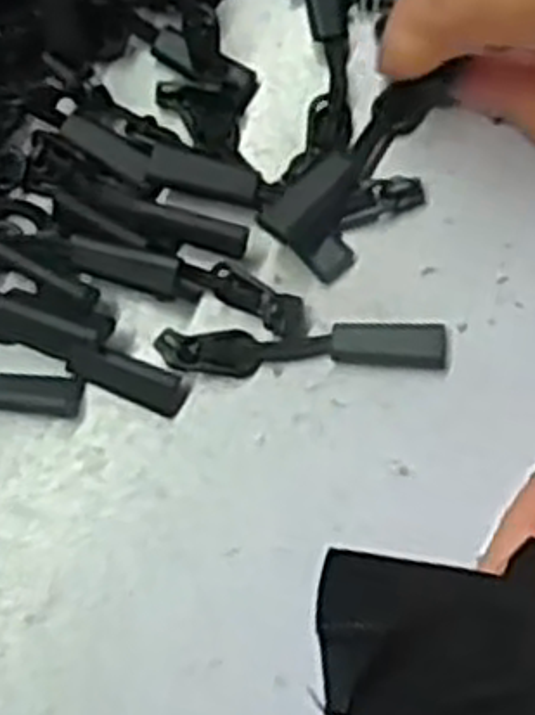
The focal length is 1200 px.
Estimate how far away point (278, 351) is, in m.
0.25
